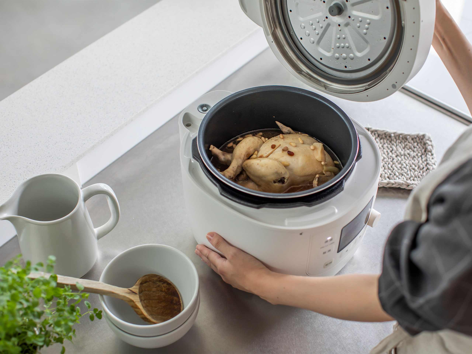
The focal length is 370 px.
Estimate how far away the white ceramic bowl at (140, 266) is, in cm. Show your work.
Opposite edges: (99, 281), (198, 281)
True size ≈ 20.5 cm
Size in the image = 198 − 99 = 99 px
Distance from the camera = focal length × true size ÷ size in the image = 370 × 20.5 ÷ 99 = 76.6 cm
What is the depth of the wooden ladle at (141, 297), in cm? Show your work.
Opposite edges: (57, 274), (164, 321)
True size ≈ 23.1 cm
Size in the image = √((164 − 57)² + (321 − 274)²) = 117 px
Distance from the camera = focal length × true size ÷ size in the image = 370 × 23.1 ÷ 117 = 73.1 cm
